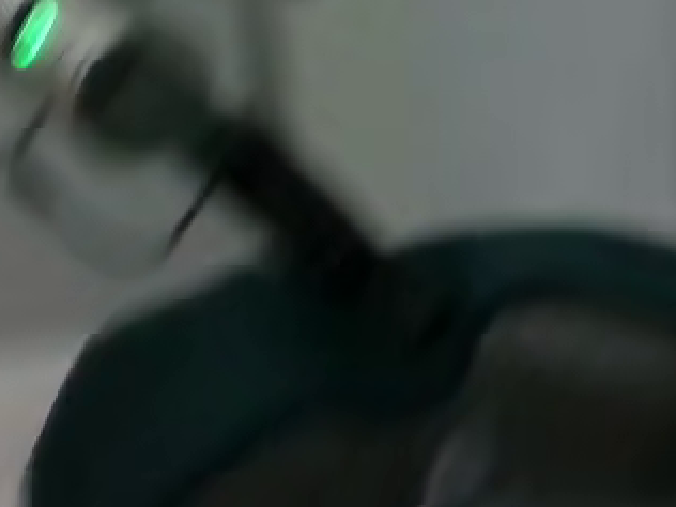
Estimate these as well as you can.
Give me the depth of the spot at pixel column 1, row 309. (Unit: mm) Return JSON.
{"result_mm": 1408}
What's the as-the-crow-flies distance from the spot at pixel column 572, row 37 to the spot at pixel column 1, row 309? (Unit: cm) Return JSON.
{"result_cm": 85.6}
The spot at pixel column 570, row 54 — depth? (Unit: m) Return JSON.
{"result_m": 0.747}
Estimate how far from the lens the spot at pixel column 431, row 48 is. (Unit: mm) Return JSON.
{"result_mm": 915}
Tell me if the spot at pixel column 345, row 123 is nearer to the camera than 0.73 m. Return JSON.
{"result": false}
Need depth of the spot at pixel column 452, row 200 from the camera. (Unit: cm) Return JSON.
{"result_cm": 95.2}
